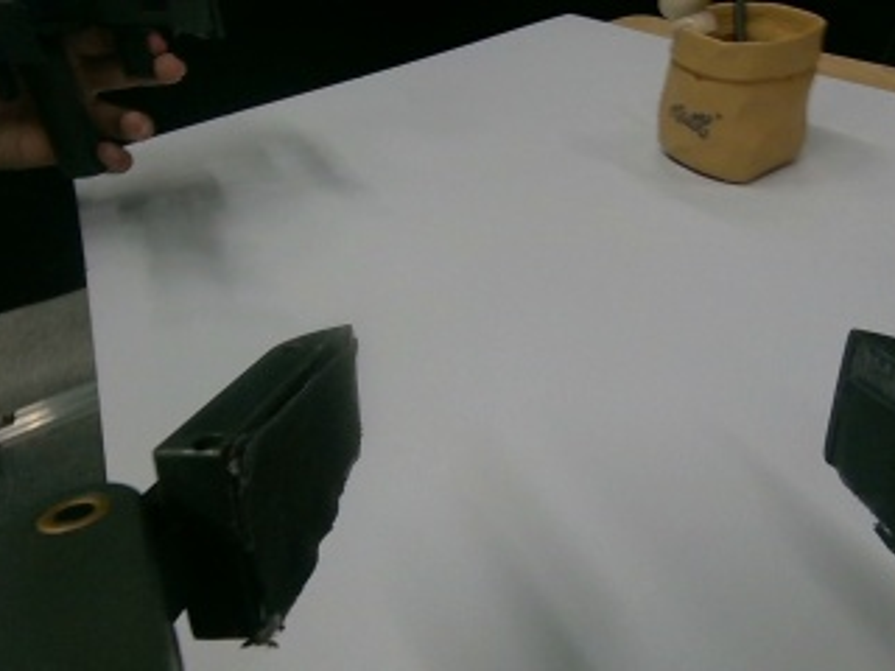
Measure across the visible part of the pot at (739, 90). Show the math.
True size: about 7.6 cm
Edges: (667, 76), (807, 102)
Size in the image = sqrt((807 - 667)^2 + (102 - 76)^2) = 142 px
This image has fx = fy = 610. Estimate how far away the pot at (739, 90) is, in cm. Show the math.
Distance = focal length * true size / size in the image = 610 * 7.6 / 142 = 32.6 cm
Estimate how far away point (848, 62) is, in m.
0.523
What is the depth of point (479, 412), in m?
0.237
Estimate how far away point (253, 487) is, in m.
0.066
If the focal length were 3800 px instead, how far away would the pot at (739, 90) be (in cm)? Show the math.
Distance = focal length * true size / size in the image = 3800 * 7.6 / 142 = 203.4 cm
